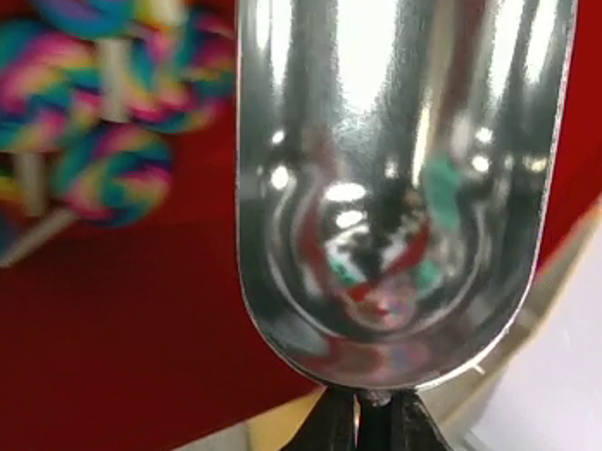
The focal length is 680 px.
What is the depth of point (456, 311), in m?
0.137
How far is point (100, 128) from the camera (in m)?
0.140
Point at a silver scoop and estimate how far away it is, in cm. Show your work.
Position in the image: (406, 26)
Opposite edges: (238, 153), (552, 153)
Span in pixels = 552 - 238 = 314 px
Physical span ≈ 6.2 cm
Distance from the camera = focal length · physical span / span in pixels = 680 · 6.2 / 314 = 13.4 cm
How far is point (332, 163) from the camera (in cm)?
13.4
